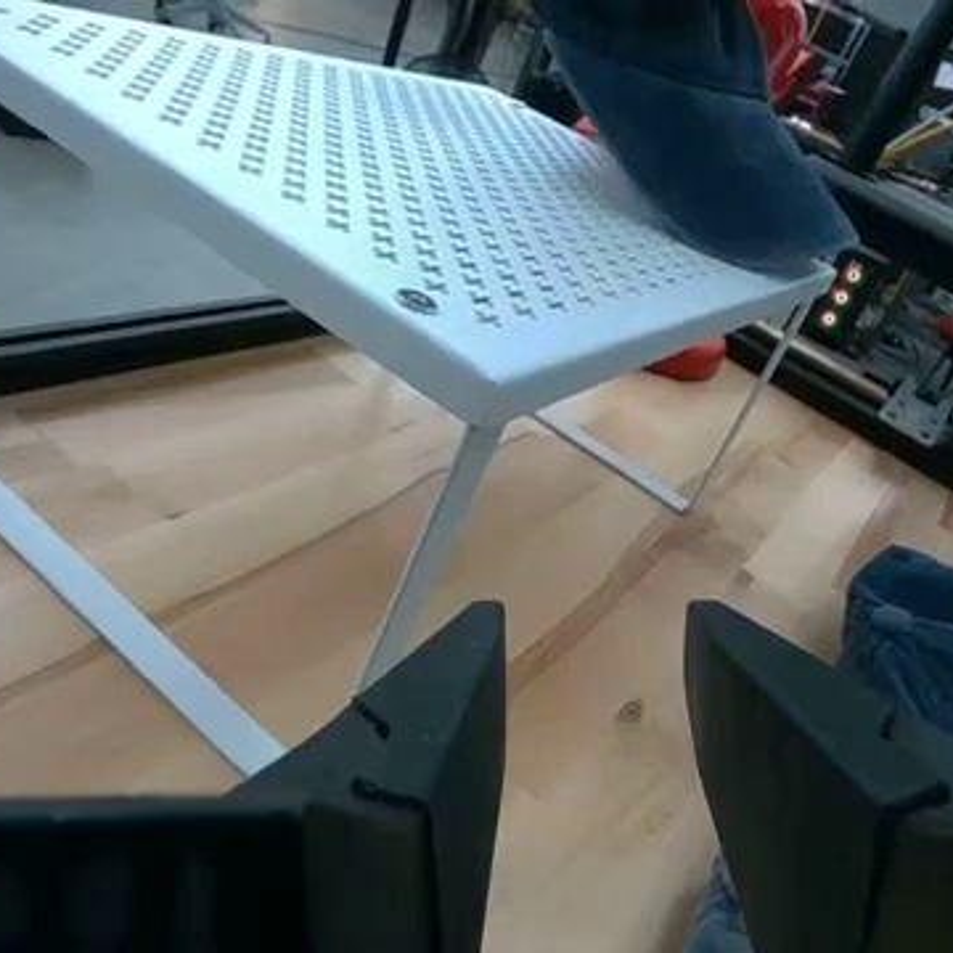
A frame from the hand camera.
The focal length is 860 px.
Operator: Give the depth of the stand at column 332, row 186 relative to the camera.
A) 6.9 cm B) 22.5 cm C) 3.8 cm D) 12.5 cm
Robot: B)
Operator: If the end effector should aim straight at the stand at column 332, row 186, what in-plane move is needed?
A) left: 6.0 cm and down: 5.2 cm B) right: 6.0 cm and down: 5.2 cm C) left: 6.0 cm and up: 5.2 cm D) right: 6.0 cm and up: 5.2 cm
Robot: C)
